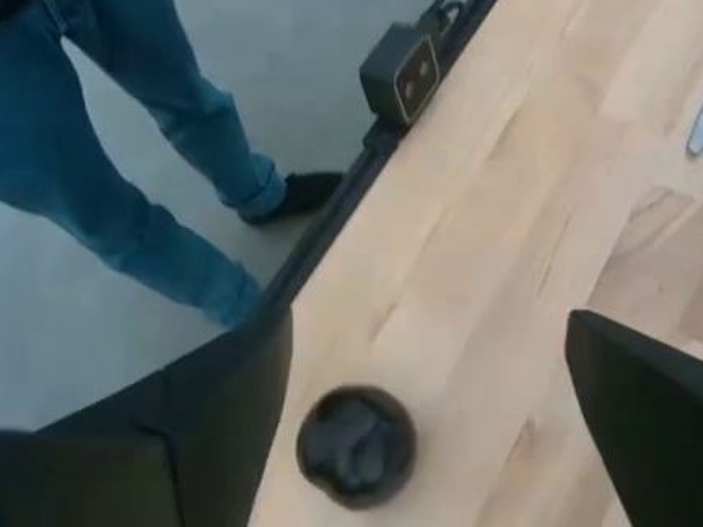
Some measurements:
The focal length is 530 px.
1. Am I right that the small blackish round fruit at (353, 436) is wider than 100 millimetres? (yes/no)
No.
